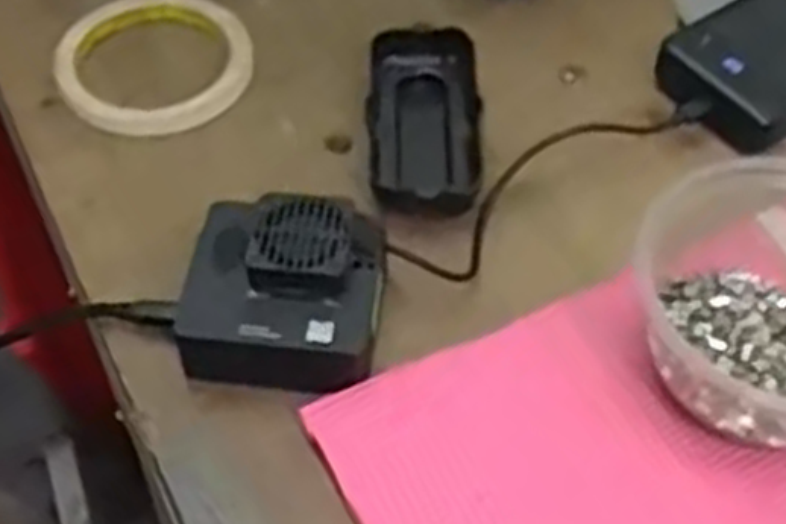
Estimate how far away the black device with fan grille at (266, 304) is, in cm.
47.4
